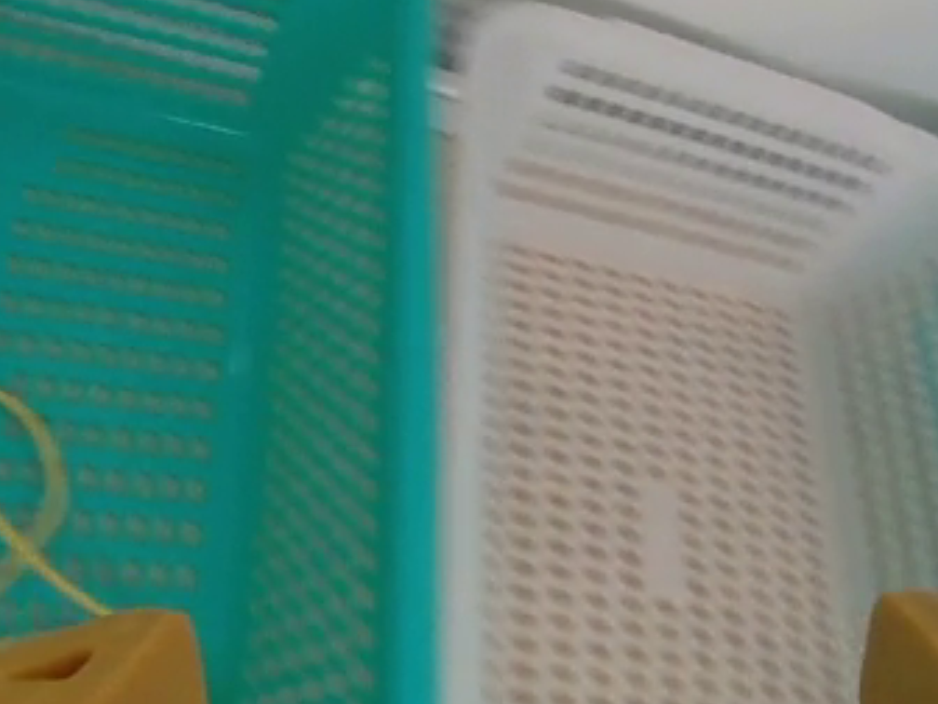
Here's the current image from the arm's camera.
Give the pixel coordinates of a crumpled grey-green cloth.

not in frame

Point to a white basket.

(x=665, y=540)

